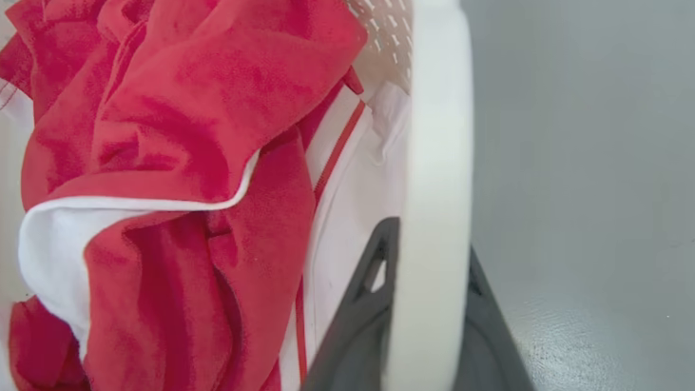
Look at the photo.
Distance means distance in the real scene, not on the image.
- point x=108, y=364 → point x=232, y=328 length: 0.037 meters
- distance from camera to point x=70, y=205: 0.147 meters
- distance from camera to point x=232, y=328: 0.174 meters
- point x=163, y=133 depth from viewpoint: 0.153 meters
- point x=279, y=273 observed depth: 0.167 meters
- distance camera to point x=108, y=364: 0.156 meters
